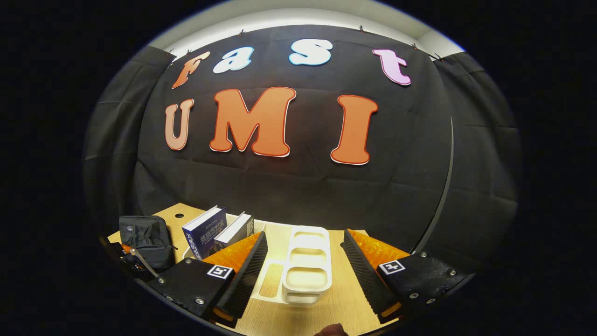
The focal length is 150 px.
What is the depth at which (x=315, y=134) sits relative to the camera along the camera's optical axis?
1.795 ft

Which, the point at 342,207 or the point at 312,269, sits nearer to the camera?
the point at 312,269

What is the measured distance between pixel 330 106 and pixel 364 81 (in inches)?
8.80

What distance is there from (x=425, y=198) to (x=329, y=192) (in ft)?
1.783

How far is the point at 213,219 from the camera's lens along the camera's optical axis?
0.324 meters

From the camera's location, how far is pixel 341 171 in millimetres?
580

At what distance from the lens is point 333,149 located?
1.830 ft

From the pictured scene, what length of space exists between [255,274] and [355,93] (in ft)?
2.183

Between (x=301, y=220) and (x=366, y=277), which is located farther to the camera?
(x=301, y=220)

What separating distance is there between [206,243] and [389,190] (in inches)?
28.17

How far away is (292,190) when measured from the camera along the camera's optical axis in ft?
2.036

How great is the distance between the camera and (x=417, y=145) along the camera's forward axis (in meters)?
0.528

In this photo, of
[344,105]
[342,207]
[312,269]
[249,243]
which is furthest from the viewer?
[342,207]

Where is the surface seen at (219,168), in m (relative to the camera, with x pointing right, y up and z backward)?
(-0.374, 0.019, -0.631)

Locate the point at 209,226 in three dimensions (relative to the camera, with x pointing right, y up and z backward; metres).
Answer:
(-0.223, -0.153, -0.301)

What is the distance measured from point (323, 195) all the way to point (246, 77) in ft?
2.276

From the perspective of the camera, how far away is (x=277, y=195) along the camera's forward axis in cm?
63.4

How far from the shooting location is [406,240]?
638mm

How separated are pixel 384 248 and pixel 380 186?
0.568 meters

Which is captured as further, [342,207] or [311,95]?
[342,207]

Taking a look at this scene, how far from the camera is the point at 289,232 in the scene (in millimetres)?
415

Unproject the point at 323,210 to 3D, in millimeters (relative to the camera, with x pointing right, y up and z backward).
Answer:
(107, -195, -638)

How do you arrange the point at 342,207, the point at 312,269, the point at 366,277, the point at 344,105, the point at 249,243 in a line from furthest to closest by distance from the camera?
the point at 342,207, the point at 344,105, the point at 312,269, the point at 249,243, the point at 366,277
